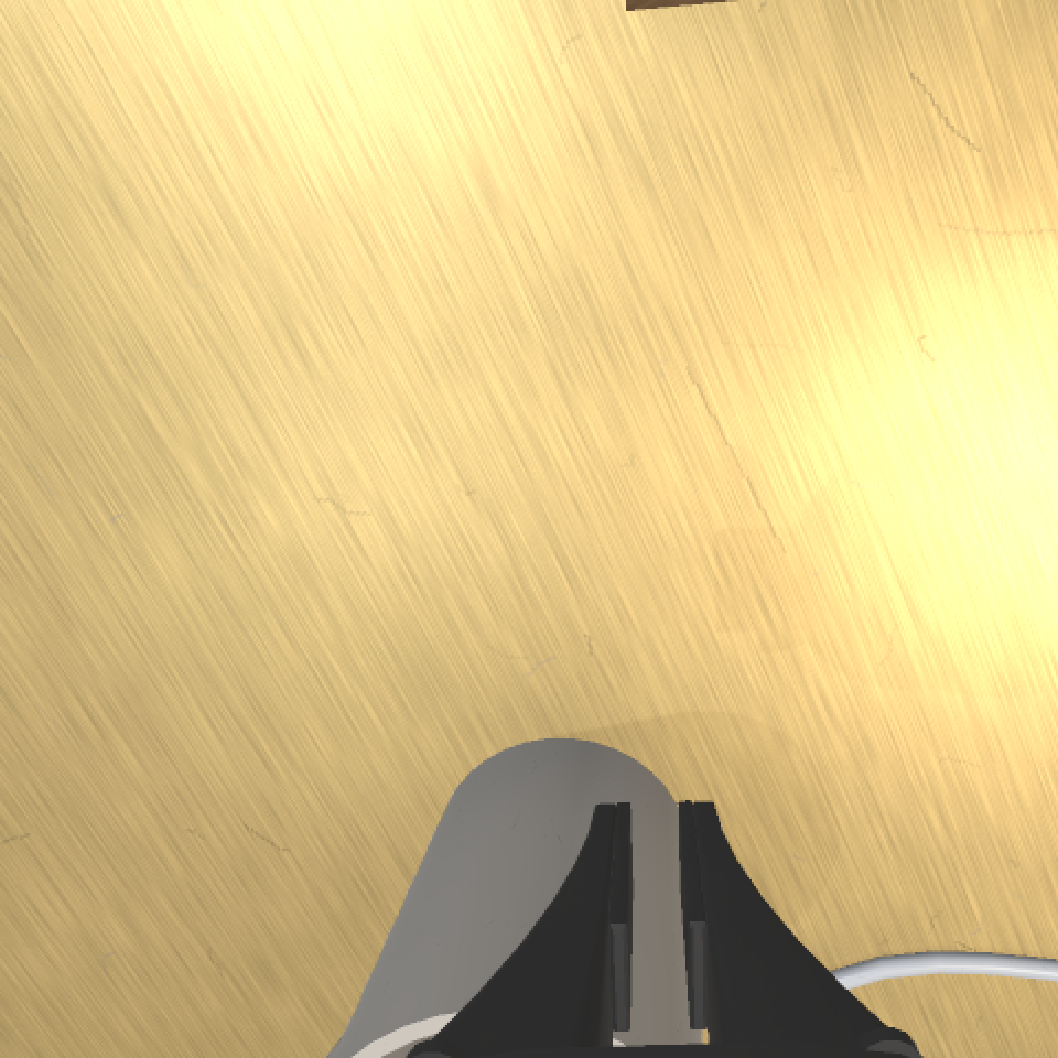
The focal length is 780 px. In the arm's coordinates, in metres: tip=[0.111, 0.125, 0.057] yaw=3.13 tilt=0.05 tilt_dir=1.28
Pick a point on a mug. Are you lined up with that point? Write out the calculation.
Mug: pixel (508, 887)
Spot straight below the gripper: (655, 655)
Gap right in the picture ≈ -0.028 m
Gap up in the picture ≈ -0.022 m
Picture right, in the arm's axes = (cos(yaw), sin(yaw)) = (cos(3.13), sin(3.13)) = (-1.000, 0.012)
Picture up, in the arm's axes = (-sin(yaw), cos(yaw)) = (-0.012, -1.000)
Move = gap right × picture right + gap up × picture up = -0.028 × (-1.000, 0.012) + (-0.022) × (-0.012, -1.000) = (0.028, 0.022) m
Target = tip + move = (0.111, 0.125) + (0.028, 0.022) = (0.139, 0.147) m
Distance to move = √(0.028² + 0.022²) = 0.036 m
Lined up (within 0.02 m)? 0.036 ≥ 0.02, so no
